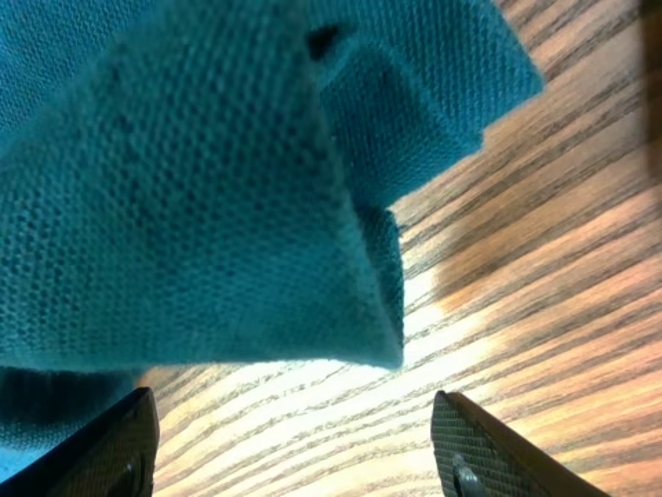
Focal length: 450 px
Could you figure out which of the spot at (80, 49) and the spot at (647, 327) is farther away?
the spot at (647, 327)
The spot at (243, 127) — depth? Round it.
5cm
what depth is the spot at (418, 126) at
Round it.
7cm
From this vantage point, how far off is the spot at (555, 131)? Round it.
8cm
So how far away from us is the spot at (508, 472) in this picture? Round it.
7cm
